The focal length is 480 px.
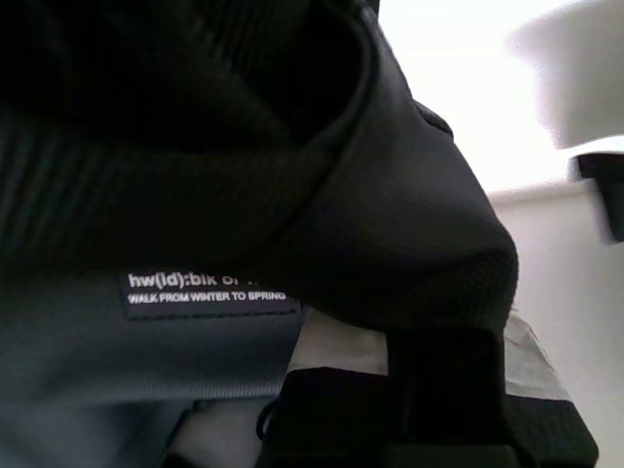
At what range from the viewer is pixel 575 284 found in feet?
1.82

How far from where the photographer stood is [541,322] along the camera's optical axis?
534 mm

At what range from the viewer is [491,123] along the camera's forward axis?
62.1cm

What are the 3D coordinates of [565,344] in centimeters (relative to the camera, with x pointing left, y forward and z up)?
(-27.9, 50.3, -12.2)

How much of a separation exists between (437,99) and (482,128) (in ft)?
0.26

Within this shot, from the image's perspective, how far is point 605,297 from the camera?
0.52 m

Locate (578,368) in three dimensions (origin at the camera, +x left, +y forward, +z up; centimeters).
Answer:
(-27.8, 47.4, -14.0)

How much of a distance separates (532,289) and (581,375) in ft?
0.45

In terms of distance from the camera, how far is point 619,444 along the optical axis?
0.40 m

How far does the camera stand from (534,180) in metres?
0.66

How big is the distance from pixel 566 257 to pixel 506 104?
0.21 m

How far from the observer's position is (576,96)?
55.9 cm

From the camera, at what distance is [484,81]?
0.58m

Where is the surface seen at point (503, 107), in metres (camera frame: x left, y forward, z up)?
(-0.249, 0.604, 0.165)

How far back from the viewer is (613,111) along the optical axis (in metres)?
0.54
